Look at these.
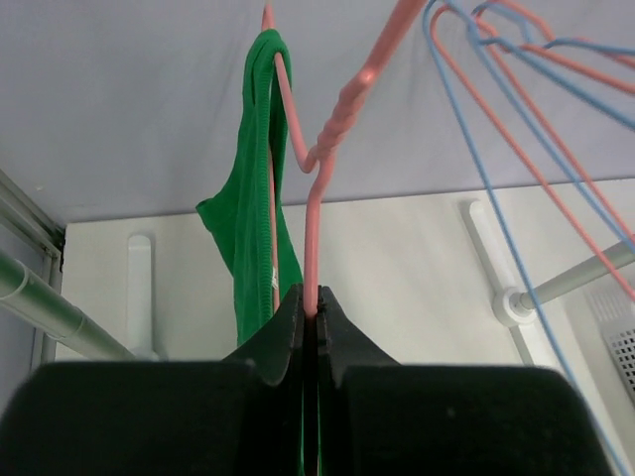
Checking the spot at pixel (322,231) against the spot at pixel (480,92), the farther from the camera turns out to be the spot at pixel (322,231).
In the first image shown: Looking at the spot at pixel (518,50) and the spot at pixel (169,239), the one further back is the spot at pixel (169,239).
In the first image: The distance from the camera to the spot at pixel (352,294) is 56.6 cm.
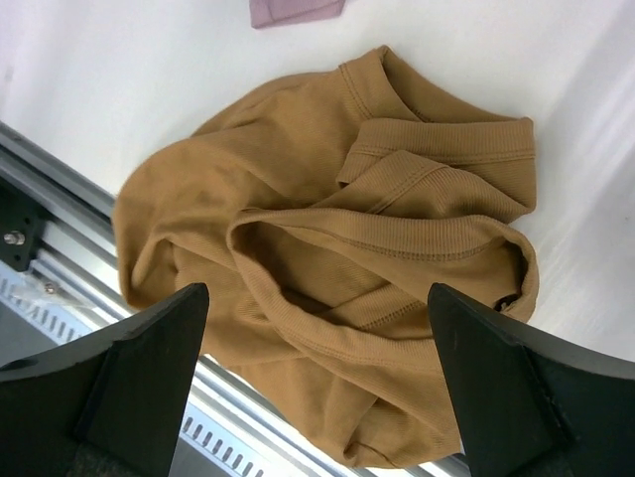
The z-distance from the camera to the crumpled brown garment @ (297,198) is 25.3 cm.
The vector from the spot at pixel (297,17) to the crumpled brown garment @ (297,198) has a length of 12.1 cm.
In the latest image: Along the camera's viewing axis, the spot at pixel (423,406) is 24.0 cm out.
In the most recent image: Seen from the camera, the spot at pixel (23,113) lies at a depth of 33.7 cm.
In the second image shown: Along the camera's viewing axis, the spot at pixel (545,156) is 23.0 cm out.
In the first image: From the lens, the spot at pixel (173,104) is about 39.5 cm away.
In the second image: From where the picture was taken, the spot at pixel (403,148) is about 21.9 cm away.
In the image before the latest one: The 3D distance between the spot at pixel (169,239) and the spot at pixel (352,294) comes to 27.8 cm.
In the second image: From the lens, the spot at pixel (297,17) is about 25.7 cm away.
